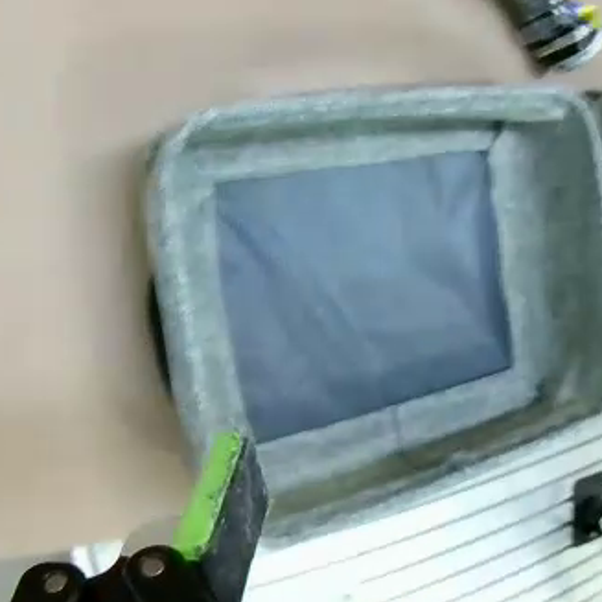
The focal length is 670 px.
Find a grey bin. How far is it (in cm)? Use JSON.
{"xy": [391, 271], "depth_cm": 44.2}
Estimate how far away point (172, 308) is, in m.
0.314
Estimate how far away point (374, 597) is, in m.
0.580
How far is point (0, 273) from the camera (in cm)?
35.1
